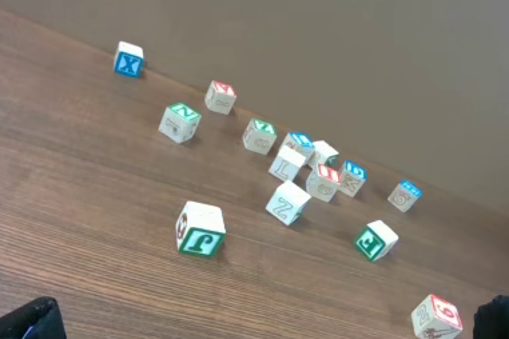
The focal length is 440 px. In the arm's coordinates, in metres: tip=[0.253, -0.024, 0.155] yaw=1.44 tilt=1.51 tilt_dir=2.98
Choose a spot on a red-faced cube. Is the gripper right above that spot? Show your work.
Red-faced cube: at (322, 180)
Spot straight below the gripper: below the image
Error right in the image ≈ 0.129 m
Error up in the image ≈ 0.365 m
Image right, in the arm's axes = (cos(yaw), sin(yaw)) = (cos(1.44), sin(1.44)) = (0.130, 0.991)
Image up, in the arm's axes = (-sin(yaw), cos(yaw)) = (-0.991, 0.130)
Move = error right × image right + error up × image up = 0.129 × (0.130, 0.991) + 0.365 × (-0.991, 0.130) = (-0.345, 0.175) m
Target = tip + move = (0.253, -0.024) + (-0.345, 0.175) = (-0.092, 0.151) m
Distance to move = √((-0.345)² + 0.175²) = 0.387 m
Lined up (within 0.02 m)? 0.387 ≥ 0.02, so no
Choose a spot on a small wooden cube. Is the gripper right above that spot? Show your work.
Small wooden cube: at (434, 318)
Spot straight below the gripper: below the image
Error right in the image ≈ 0.227 m
Error up in the image ≈ 0.201 m
Image right, in the arm's axes = (cos(yaw), sin(yaw)) = (cos(1.44), sin(1.44)) = (0.130, 0.991)
Image up, in the arm's axes = (-sin(yaw), cos(yaw)) = (-0.991, 0.130)
Move = error right × image right + error up × image up = 0.227 × (0.130, 0.991) + 0.201 × (-0.991, 0.130) = (-0.170, 0.251) m
Target = tip + move = (0.253, -0.024) + (-0.170, 0.251) = (0.083, 0.227) m
Distance to move = √((-0.170)² + 0.251²) = 0.303 m
Lined up (within 0.02 m)? 0.303 ≥ 0.02, so no
